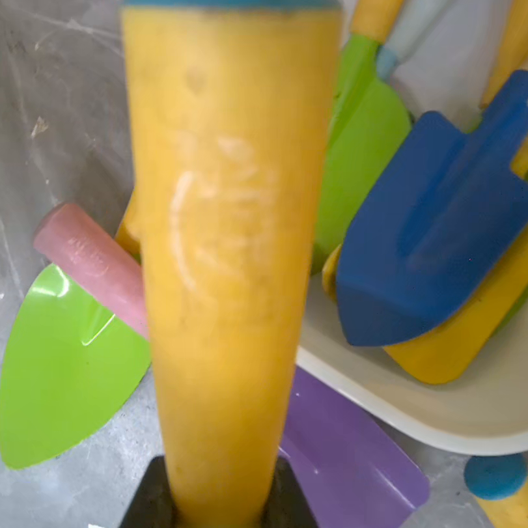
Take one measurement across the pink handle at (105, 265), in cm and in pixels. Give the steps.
Real size: about 2.4 cm
Opposite edges: (85, 290), (121, 247)
Apparent size = sqrt((121 - 85)^2 + (290 - 247)^2) = 56 px
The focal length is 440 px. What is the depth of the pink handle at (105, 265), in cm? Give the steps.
Depth = focal length * real size / apparent size = 440 * 2.4 / 56 = 18.9 cm
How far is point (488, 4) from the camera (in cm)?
21.0
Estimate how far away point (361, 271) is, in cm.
19.1
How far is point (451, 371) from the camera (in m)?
0.182
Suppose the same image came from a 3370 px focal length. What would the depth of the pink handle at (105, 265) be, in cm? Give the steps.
Depth = focal length * real size / apparent size = 3370 * 2.4 / 56 = 144.4 cm
